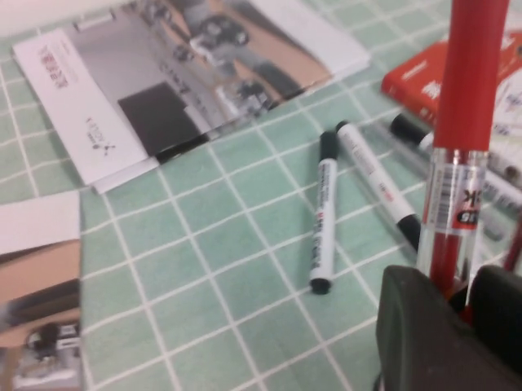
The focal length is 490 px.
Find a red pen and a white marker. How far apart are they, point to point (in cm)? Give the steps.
Red pen: pixel (462, 129), depth ≈ 10.5 cm
White marker: pixel (403, 215), depth ≈ 37.4 cm
Difference in the image plane ≈ 7.2 cm
Depth difference = 37.4 - 10.5 = 26.9 cm
Total distance = sqrt(difference in the image plane^2 + depth difference^2) = sqrt(7.2^2 + 26.9^2) = 27.8 cm
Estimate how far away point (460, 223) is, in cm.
10.9
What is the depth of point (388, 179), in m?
0.396
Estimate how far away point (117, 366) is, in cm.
32.2
